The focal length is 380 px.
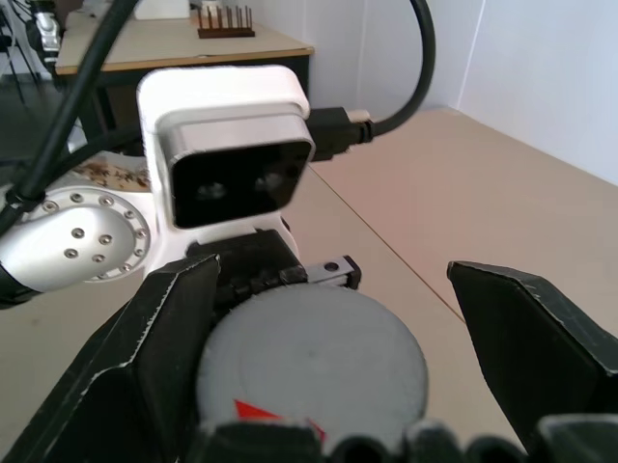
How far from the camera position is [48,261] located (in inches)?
6.98

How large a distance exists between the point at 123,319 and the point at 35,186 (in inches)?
4.53

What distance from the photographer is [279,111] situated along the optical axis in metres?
0.11

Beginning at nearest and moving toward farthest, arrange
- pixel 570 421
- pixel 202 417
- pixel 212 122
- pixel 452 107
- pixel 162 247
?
pixel 570 421 < pixel 202 417 < pixel 212 122 < pixel 162 247 < pixel 452 107

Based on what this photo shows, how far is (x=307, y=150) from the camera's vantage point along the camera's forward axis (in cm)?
11.2

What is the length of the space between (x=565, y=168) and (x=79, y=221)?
722 mm

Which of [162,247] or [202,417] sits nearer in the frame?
[202,417]

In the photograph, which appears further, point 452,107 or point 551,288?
point 452,107

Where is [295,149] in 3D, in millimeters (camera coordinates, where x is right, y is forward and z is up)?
(-3, 109, 23)

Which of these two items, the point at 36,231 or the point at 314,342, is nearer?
the point at 314,342

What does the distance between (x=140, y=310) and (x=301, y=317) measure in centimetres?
4.0

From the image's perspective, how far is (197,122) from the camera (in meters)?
0.10

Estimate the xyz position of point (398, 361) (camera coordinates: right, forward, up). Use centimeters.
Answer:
(2.1, 8.7, -2.9)

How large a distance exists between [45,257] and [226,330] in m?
0.13

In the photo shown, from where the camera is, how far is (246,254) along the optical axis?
0.467ft

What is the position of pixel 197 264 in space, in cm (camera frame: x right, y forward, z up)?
(-2.3, 8.3, -0.7)

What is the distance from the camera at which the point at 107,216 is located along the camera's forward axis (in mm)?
178

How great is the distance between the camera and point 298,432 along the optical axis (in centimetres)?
4.8

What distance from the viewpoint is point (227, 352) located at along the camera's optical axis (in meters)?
0.09

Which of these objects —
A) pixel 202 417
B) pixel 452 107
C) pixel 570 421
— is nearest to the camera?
pixel 570 421

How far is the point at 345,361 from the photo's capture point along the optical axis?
0.09 meters

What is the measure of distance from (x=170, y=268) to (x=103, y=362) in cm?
2.5
